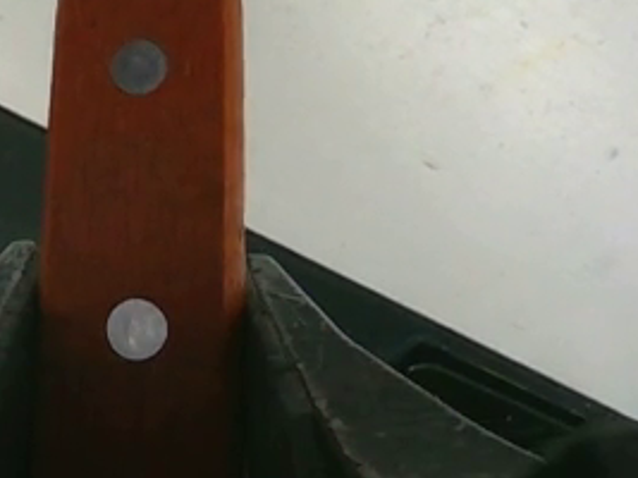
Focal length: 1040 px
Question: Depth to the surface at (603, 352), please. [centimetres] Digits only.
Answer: 43.1

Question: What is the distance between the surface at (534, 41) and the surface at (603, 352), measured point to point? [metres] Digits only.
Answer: 0.167

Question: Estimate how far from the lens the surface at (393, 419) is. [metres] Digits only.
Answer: 0.086

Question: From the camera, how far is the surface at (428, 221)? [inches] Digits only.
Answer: 14.2

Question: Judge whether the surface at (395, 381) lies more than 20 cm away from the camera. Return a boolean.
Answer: false

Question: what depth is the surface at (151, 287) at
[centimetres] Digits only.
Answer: 11.7

